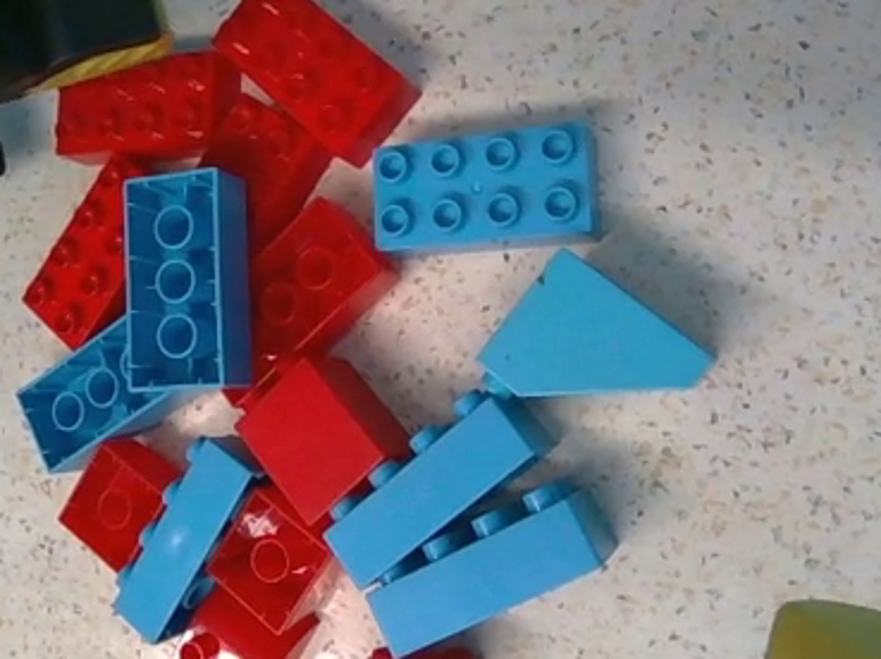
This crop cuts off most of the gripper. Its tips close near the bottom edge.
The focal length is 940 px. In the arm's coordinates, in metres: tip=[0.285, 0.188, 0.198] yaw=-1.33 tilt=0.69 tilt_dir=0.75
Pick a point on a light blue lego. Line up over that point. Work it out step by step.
Light blue lego: pixel (547, 540)
Going straight down, the gripper lands at: (615, 499)
Gap right in the image ≈ -0.013 m
Gap up in the image ≈ -0.008 m
Image right, in the arm's axes = (cos(yaw), sin(yaw)) = (cos(-1.33), sin(-1.33)) = (0.238, -0.971)
Image up, in the arm's axes = (-sin(yaw), cos(yaw)) = (0.971, 0.238)
Move = gap right × image right + gap up × image up = -0.013 × (0.238, -0.971) + (-0.008) × (0.971, 0.238) = (-0.011, 0.011) m
New position = tip + move = (0.285, 0.188) + (-0.011, 0.011) = (0.274, 0.199) m
Length of the move = √((-0.011)² + 0.011²) = 0.016 m
Lined up before the move (within 0.02 m)? 0.016 < 0.02, so yes
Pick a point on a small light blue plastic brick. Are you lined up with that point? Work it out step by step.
Small light blue plastic brick: pixel (514, 185)
Going straight down, the gripper lands at: (615, 499)
Gap right in the image ≈ -0.021 m
Gap up in the image ≈ 0.089 m
Image right, in the arm's axes = (cos(yaw), sin(yaw)) = (cos(-1.33), sin(-1.33)) = (0.238, -0.971)
Image up, in the arm's axes = (-sin(yaw), cos(yaw)) = (0.971, 0.238)
Move = gap right × image right + gap up × image up = -0.021 × (0.238, -0.971) + 0.089 × (0.971, 0.238) = (0.081, 0.042) m
New position = tip + move = (0.285, 0.188) + (0.081, 0.042) = (0.366, 0.230) m
Length of the move = √(0.081² + 0.042²) = 0.091 m
Lined up (within 0.02 m)? 0.091 ≥ 0.02, so no
